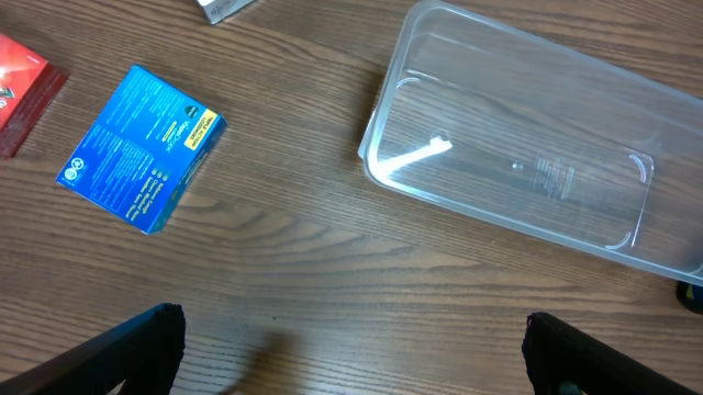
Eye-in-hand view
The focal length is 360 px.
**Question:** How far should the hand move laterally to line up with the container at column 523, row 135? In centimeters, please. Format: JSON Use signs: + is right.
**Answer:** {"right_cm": 16.9}

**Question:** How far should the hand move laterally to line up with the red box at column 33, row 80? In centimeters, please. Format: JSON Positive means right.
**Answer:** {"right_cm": -24.5}

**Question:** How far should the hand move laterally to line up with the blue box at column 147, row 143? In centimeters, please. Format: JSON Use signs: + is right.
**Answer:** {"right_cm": -16.2}

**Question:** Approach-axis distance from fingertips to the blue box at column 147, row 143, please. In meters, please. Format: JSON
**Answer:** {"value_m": 0.201}

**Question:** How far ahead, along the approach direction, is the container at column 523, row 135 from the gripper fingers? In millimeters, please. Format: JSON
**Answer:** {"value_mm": 273}

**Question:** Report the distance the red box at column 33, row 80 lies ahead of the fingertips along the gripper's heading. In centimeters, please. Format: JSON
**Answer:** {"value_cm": 21.2}

